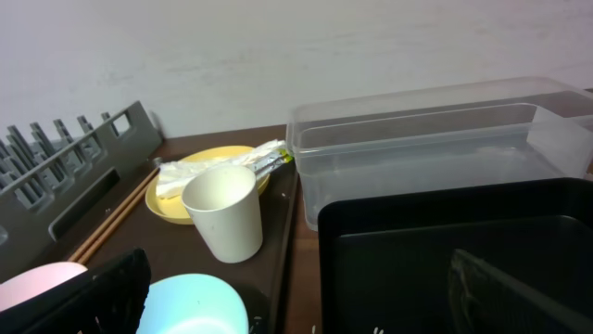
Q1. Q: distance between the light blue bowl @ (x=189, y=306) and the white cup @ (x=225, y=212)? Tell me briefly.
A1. 8.4 cm or so.

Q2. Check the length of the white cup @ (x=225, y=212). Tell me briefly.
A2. That's around 10.3 cm.

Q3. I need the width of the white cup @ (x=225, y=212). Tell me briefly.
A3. I'd say 6.4 cm.

